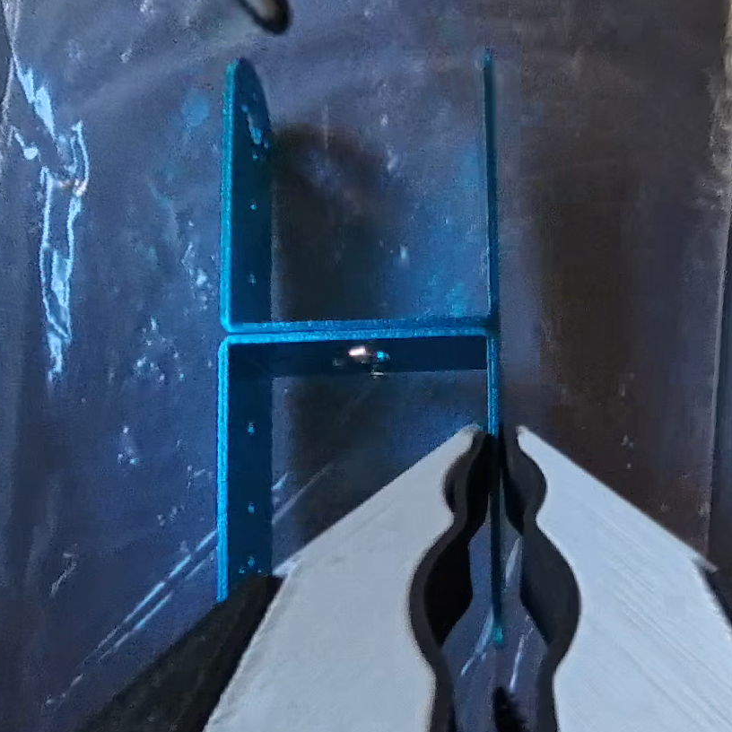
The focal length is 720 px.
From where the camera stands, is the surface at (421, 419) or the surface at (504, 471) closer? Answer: The surface at (504, 471)
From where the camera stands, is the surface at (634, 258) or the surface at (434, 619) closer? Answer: The surface at (434, 619)
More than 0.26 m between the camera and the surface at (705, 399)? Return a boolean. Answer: False
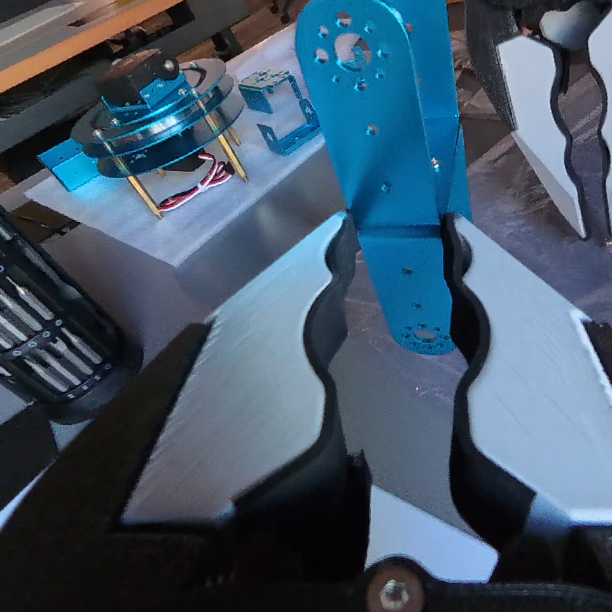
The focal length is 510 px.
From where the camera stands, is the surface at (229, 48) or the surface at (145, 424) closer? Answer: The surface at (145, 424)
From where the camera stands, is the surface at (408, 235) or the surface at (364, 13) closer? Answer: The surface at (364, 13)
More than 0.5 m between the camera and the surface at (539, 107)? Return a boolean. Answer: False
